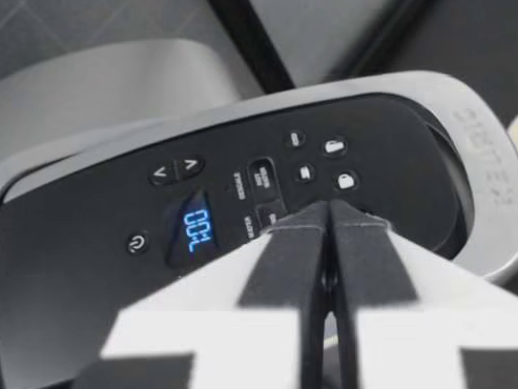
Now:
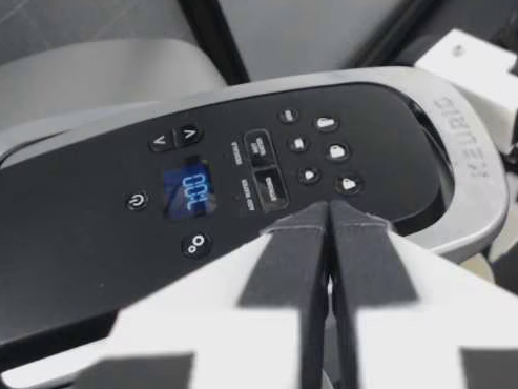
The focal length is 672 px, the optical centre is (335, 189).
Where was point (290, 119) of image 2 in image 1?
[296, 143]
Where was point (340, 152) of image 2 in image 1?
[350, 182]
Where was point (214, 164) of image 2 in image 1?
[216, 199]
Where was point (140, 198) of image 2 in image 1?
[140, 239]
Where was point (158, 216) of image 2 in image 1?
[159, 259]
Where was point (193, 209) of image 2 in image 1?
[195, 251]
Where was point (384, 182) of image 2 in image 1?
[396, 216]
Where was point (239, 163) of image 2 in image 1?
[241, 197]
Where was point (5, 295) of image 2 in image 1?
[12, 345]
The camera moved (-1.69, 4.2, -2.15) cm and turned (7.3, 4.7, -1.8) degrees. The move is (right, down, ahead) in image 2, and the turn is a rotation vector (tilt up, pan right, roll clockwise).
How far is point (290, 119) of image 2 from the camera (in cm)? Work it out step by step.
Match in image 1: (296, 143)
Lens distortion: small
Corrected for the turn = (296, 143) rotated by (-7.3, -4.7, 1.8) degrees = (240, 227)
Parallax in y = 227 - 119 = 108 px
Pixels from centre = 227 - 189 = 38 px
Depth = (focal length · move down - pixels from centre · move ahead) / parallax = (672 · 4.2 - 38 · (-2.15)) / 108 = (2822.4 - (-81.7)) / 108 = 2904.1 / 108 = 26.9 cm
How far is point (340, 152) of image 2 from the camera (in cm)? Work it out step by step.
Match in image 1: (350, 182)
Lens distortion: small
Corrected for the turn = (350, 182) rotated by (-7.3, -4.7, 1.8) degrees = (294, 268)
Parallax in y = 268 - 152 = 116 px
Pixels from centre = 268 - 189 = 79 px
Depth = (focal length · move down - pixels from centre · move ahead) / parallax = (672 · 4.2 - 79 · (-2.15)) / 116 = (2822.4 - (-169.85)) / 116 = 2992.25 / 116 = 25.8 cm
